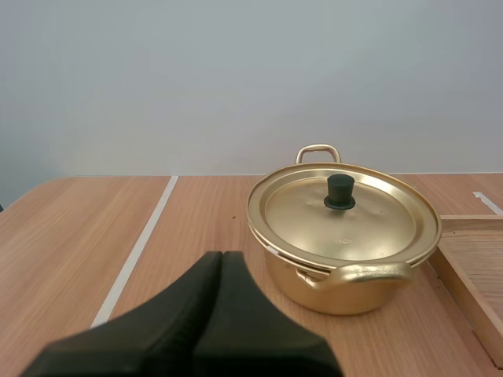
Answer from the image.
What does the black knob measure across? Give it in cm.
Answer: About 2.1 cm
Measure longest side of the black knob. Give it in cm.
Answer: About 3.2 cm
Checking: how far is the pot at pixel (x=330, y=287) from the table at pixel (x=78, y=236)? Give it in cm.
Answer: About 30.6 cm
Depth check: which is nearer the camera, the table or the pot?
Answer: The pot
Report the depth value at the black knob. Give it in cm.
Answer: About 26.6 cm
